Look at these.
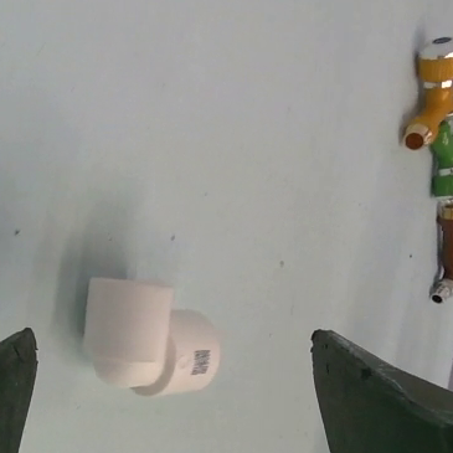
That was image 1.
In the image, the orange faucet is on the right.
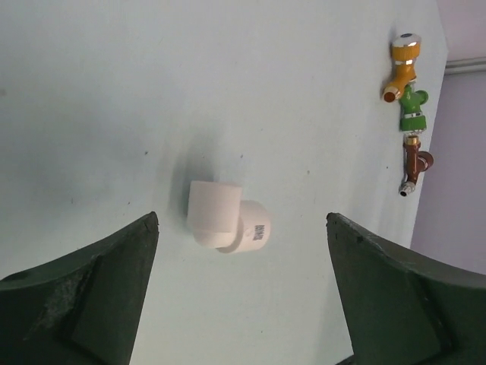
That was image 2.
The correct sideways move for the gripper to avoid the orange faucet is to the left.
